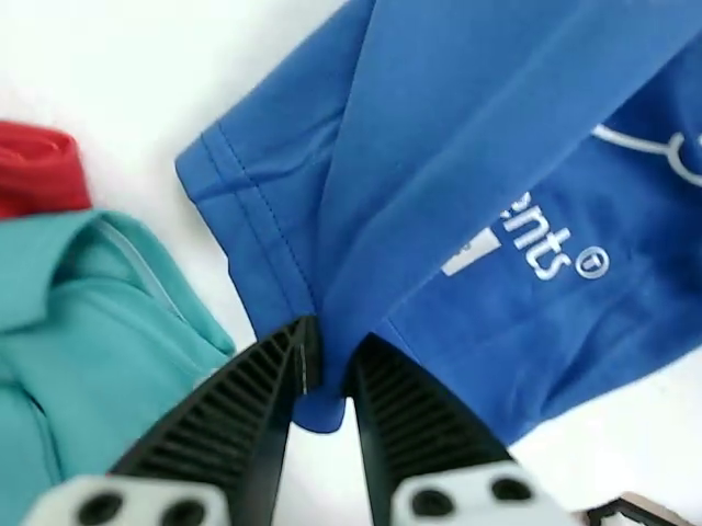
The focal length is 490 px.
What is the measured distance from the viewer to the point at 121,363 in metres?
0.193

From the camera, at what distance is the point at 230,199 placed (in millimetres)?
166

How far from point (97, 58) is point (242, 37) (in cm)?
4.9

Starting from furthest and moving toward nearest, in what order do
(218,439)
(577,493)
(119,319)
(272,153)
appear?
(577,493), (119,319), (272,153), (218,439)

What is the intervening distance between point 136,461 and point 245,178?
10.2cm

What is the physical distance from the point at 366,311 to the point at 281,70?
8.6 centimetres

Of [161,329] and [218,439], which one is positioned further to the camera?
[161,329]

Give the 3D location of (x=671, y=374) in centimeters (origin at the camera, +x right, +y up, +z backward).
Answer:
(14.1, -4.9, -21.8)

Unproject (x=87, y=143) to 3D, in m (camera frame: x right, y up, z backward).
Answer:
(-0.092, 0.042, -0.174)

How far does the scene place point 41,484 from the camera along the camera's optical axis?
0.181 meters

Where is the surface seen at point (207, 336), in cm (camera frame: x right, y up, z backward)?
(-5.7, -3.0, -20.0)

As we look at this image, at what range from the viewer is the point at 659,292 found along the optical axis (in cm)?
19.9

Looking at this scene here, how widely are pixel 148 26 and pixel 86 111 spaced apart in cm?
3.7

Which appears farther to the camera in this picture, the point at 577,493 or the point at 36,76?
the point at 577,493

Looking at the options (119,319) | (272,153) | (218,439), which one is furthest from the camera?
(119,319)

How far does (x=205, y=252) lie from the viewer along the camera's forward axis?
0.630 ft

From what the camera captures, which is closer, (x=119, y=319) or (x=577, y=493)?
(x=119, y=319)

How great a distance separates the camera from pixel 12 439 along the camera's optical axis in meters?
0.173

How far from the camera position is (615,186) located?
0.605 feet

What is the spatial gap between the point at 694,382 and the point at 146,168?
0.246 metres

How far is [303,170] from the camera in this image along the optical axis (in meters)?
0.163

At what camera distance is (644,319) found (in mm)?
201
